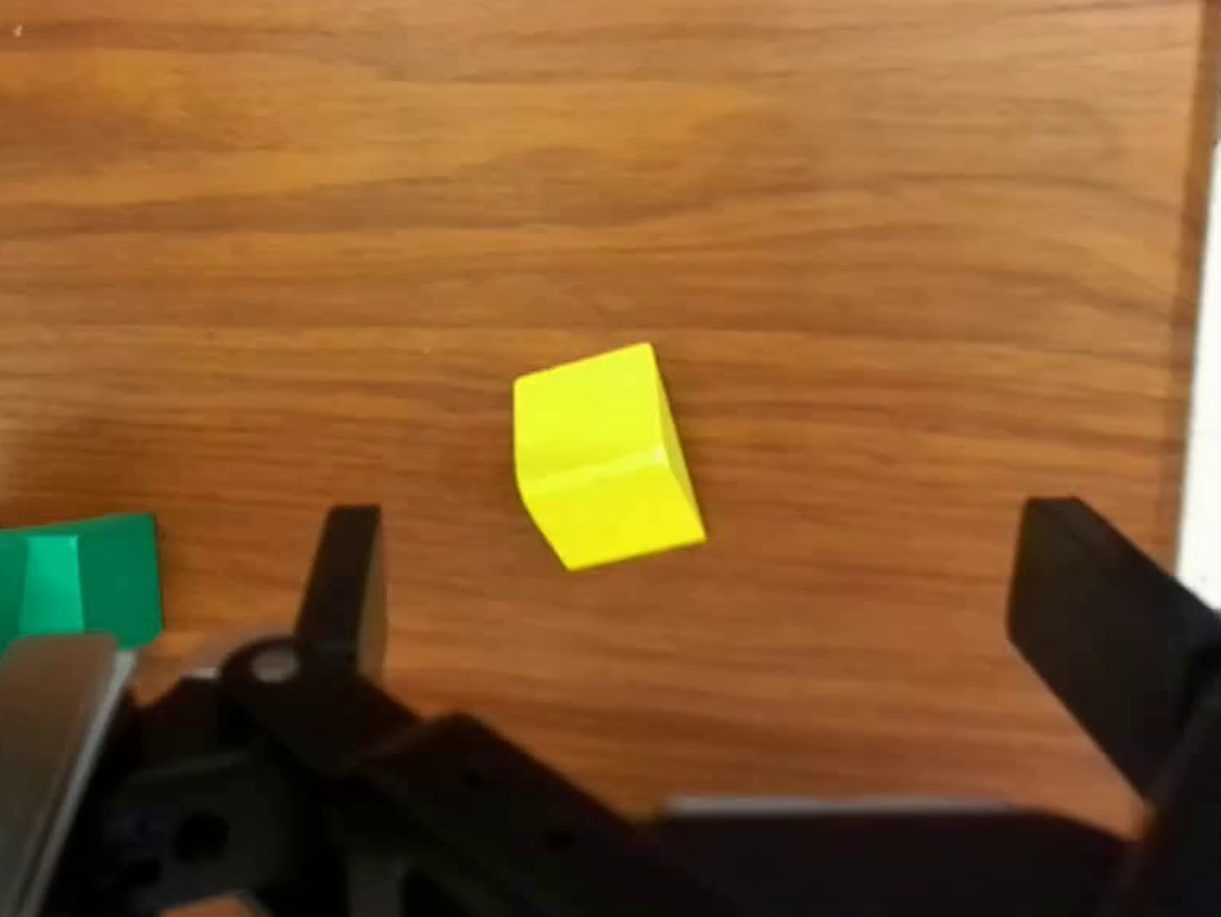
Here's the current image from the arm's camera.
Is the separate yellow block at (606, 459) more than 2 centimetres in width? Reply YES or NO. YES
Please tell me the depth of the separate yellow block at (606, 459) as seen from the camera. around 21.2 centimetres
